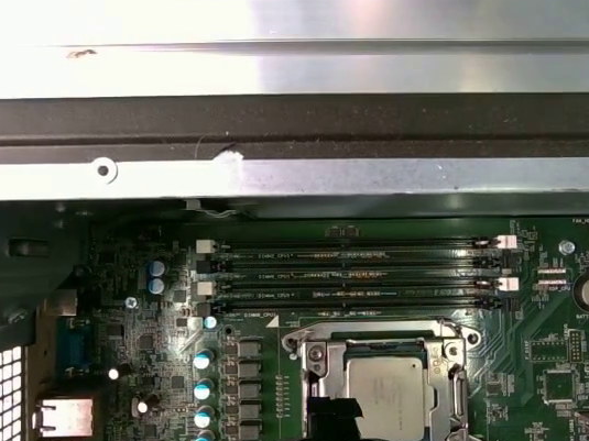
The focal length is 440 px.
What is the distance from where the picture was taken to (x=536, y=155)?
80mm

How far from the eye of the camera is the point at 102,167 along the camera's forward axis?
0.081 metres

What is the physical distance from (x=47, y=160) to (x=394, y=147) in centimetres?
6.4

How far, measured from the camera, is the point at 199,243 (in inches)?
8.24

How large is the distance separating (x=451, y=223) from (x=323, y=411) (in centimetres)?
13.3

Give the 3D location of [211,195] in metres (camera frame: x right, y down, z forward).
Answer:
(-0.015, -0.005, 0.080)

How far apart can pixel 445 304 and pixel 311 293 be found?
0.229ft

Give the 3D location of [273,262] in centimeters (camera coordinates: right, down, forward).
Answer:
(-1.1, 2.2, 22.5)

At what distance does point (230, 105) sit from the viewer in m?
0.079

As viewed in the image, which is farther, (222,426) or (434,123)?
(222,426)

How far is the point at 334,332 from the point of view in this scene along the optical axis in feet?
0.729

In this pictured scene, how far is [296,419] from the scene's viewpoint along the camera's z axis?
21.9 centimetres

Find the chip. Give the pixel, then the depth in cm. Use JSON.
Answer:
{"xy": [385, 394], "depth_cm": 21.3}

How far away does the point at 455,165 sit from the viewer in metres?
0.080

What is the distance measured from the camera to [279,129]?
79mm

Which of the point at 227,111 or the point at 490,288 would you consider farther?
the point at 490,288

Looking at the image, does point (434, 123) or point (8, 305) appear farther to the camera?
point (8, 305)

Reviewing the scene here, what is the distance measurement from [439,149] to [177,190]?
0.049 metres
